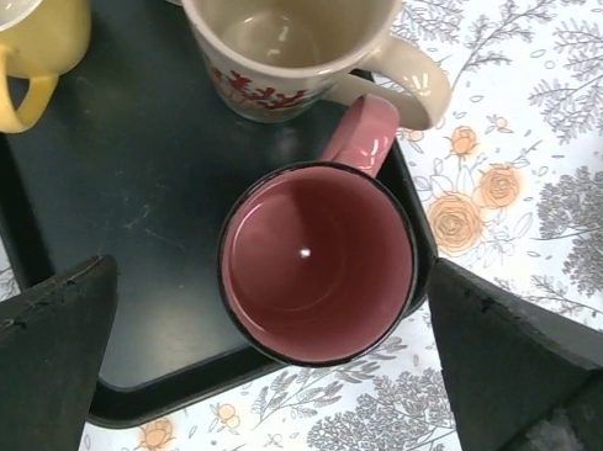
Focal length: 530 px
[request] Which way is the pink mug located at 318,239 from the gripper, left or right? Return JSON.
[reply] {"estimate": "right"}
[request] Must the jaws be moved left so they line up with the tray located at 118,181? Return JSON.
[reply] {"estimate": true}
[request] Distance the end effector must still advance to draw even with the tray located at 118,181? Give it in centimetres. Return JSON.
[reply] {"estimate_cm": 14.4}
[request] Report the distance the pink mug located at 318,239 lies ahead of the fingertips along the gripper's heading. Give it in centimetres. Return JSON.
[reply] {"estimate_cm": 11.5}
